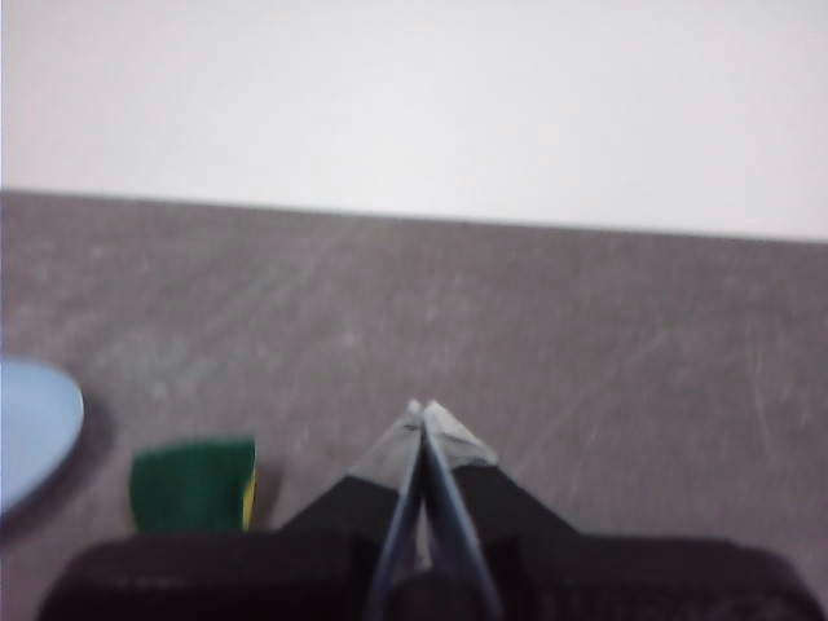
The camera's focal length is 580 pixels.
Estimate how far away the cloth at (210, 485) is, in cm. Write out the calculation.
True span ≈ 6.7 cm
Edges: (130, 485), (255, 485)
Span in the image = 255 − 130 = 125 px
Depth = focal length × true span ÷ span in the image = 580 × 6.7 ÷ 125 = 31.1 cm
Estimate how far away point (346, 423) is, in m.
0.42
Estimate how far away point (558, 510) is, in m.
0.35
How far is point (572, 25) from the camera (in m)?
0.68
